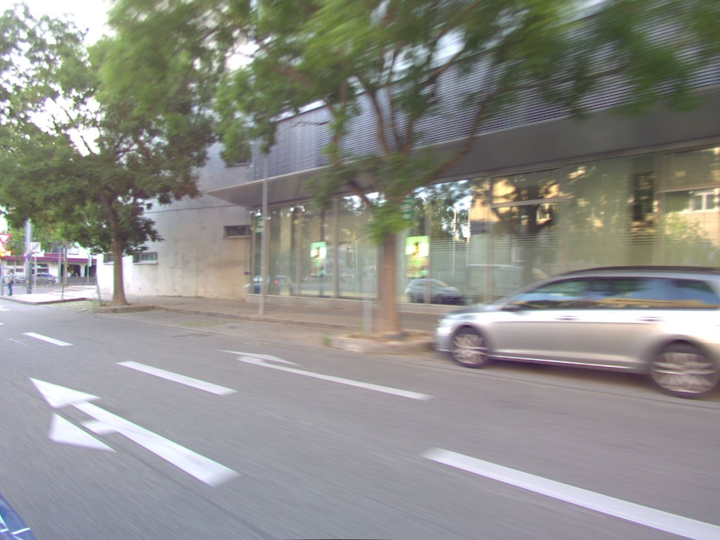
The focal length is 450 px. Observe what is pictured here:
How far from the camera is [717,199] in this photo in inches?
364

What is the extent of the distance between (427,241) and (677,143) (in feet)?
19.6

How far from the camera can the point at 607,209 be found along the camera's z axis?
1048cm

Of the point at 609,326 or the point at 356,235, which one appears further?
the point at 356,235

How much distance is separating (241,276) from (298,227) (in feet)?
11.6

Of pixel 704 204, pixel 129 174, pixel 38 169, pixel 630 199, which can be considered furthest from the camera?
pixel 129 174

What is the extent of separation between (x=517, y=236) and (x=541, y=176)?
1.92 meters

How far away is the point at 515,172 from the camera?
11512 millimetres

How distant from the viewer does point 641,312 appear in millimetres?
5569

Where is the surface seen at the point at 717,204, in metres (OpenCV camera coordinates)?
(7.08, -1.26, 9.25)

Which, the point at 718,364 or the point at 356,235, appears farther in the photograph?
the point at 356,235

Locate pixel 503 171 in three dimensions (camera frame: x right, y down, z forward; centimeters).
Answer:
(367, -247, 1170)

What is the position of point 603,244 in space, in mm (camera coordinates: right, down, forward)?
(5433, -565, 10319)

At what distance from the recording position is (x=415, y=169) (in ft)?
27.0

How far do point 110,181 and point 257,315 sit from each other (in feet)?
19.8

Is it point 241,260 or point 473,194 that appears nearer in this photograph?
point 473,194

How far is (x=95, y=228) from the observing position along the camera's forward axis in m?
19.1

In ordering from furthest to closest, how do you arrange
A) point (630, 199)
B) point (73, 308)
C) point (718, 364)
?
1. point (73, 308)
2. point (630, 199)
3. point (718, 364)

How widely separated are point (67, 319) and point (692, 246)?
1756cm

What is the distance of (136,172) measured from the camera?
16.5 metres

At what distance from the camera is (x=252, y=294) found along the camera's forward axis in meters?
18.2

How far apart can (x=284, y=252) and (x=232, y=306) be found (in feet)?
9.37

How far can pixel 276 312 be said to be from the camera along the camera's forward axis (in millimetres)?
14881
